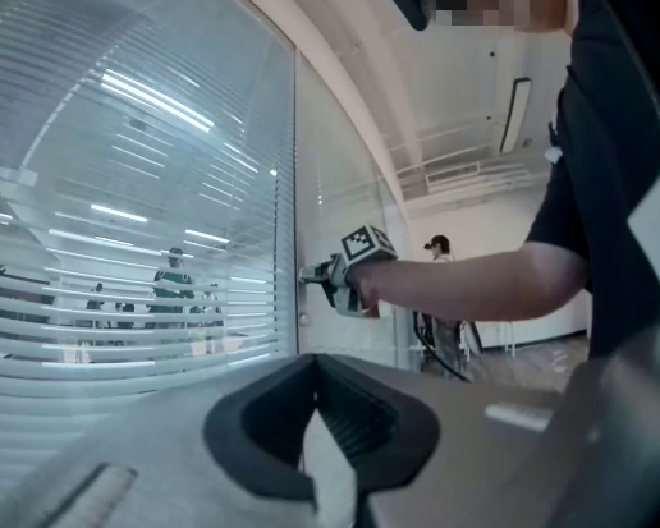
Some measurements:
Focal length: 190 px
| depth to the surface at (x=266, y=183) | 41.1 cm |
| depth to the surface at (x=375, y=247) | 31.0 cm |
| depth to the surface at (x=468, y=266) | 25.1 cm |
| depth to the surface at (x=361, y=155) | 122.7 cm |
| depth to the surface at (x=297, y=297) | 42.3 cm |
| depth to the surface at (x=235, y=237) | 32.7 cm |
